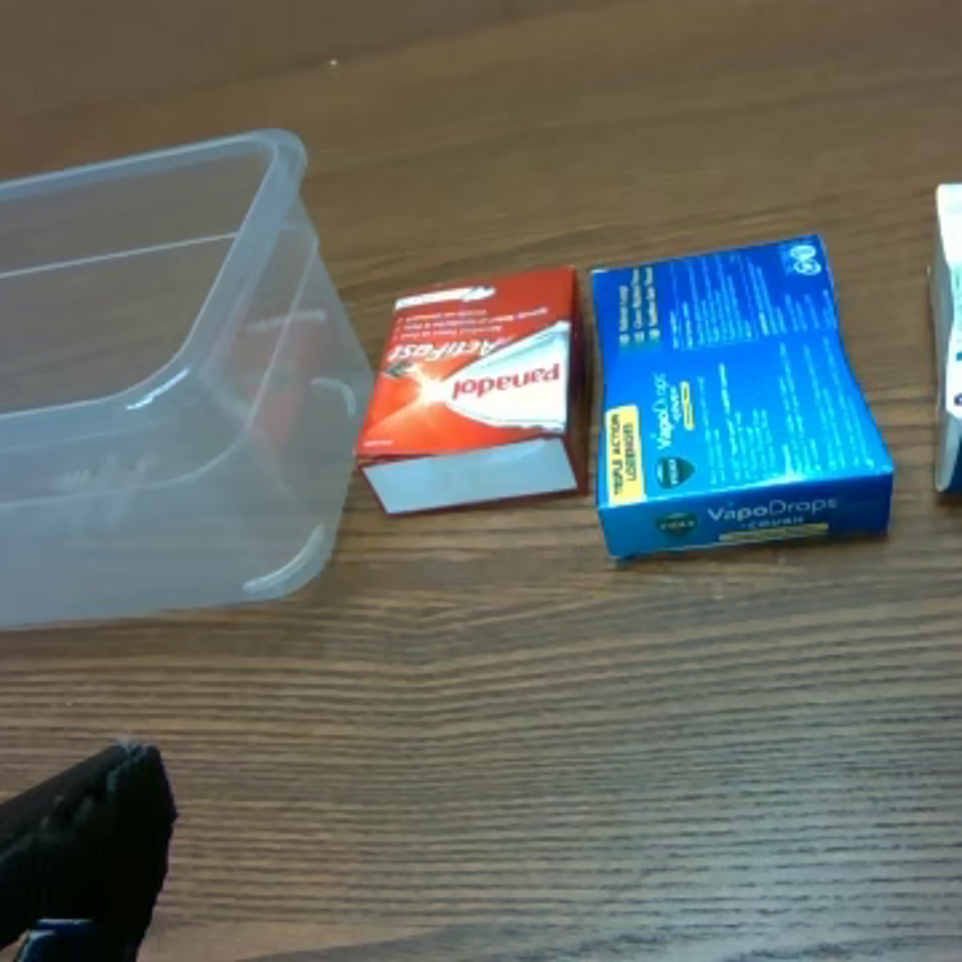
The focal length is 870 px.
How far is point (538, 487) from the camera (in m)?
0.286
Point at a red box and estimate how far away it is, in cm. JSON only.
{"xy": [474, 439], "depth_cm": 27.5}
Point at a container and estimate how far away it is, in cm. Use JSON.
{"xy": [46, 370], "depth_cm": 35.8}
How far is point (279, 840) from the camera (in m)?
0.232
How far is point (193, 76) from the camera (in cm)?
61.0
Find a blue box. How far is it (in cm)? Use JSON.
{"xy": [746, 458], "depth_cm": 24.4}
